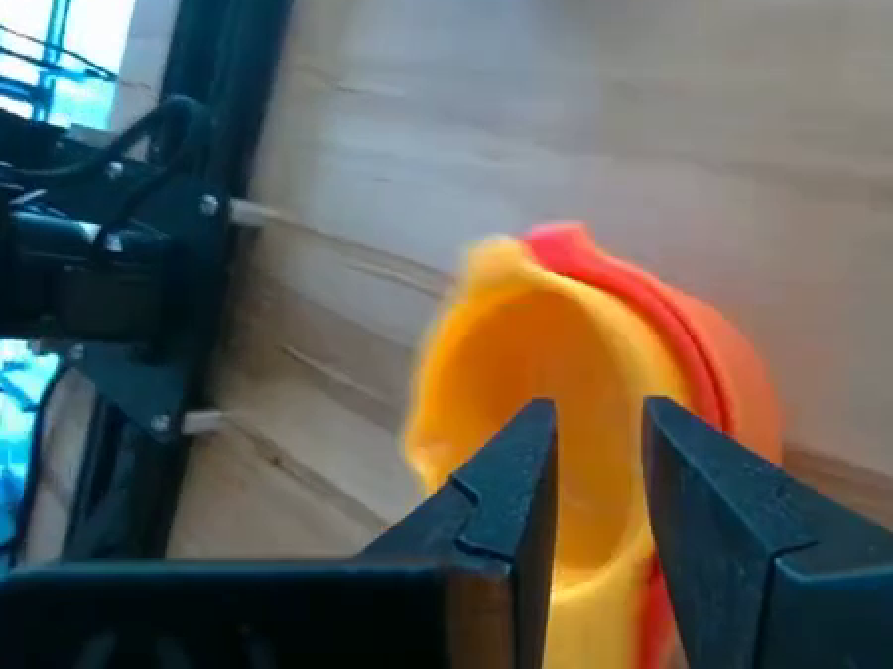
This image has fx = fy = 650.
Question: Is the glossy yellow cup at column 534, row 338 sitting left or right of the fingertips? Format: JSON
Answer: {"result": "left"}

Question: distance from camera to the glossy yellow cup at column 534, row 338 (inches)? Format: JSON
Answer: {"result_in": 6.2}

